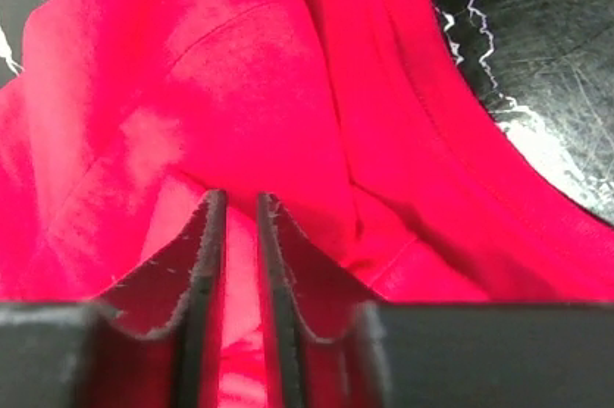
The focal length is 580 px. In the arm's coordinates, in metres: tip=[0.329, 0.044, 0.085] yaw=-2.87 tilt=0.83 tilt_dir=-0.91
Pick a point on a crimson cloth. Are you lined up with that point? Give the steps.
Crimson cloth: at (246, 46)
Spot straight below the gripper: (309, 167)
Offset right in the image ~ -0.023 m
Offset up in the image ~ 0.044 m
Image right, in the arm's axes = (cos(yaw), sin(yaw)) = (cos(-2.87), sin(-2.87)) = (-0.963, -0.268)
Image up, in the arm's axes = (-sin(yaw), cos(yaw)) = (0.268, -0.963)
Move = offset right * image right + offset up * image up = -0.023 * (-0.963, -0.268) + 0.044 * (0.268, -0.963) = (0.034, -0.036) m
New position = tip + move = (0.329, 0.044) + (0.034, -0.036) = (0.363, 0.008) m
Distance to move = sqrt(0.034**2 + (-0.036)**2) = 0.050 m
Lined up (within 0.02 m)? 0.050 >= 0.02, so no
